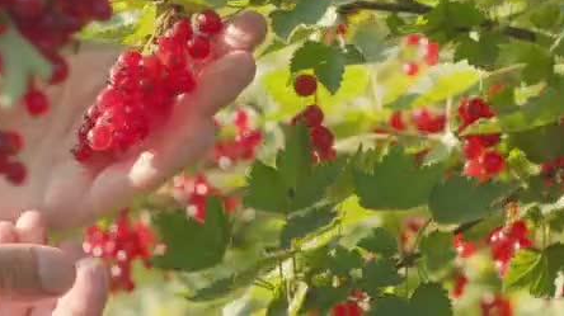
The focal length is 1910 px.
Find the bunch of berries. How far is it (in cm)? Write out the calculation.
Pixel: (145, 89)
Edge pixels: (79, 160), (216, 13)
Span in the image = sqrt((216 - 79)^2 + (160 - 13)^2) = 201 px
Real span ≈ 9.2 cm
Distance from the camera = focal length * real span / span in the image = 1910 * 9.2 / 201 = 87.4 cm
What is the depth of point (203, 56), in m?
0.873
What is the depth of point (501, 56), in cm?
89.8
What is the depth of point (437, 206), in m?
0.912
